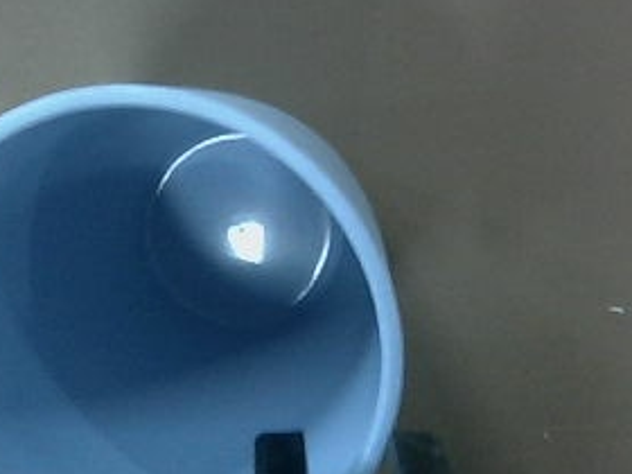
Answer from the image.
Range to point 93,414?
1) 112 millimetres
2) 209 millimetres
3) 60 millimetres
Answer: 2) 209 millimetres
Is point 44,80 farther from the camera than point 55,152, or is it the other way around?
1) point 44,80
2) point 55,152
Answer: 1) point 44,80
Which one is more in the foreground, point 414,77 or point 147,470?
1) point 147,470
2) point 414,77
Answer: 1) point 147,470
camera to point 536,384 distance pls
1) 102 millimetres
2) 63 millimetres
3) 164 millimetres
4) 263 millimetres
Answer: 4) 263 millimetres
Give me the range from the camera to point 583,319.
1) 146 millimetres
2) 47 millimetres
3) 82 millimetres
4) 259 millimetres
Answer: 4) 259 millimetres
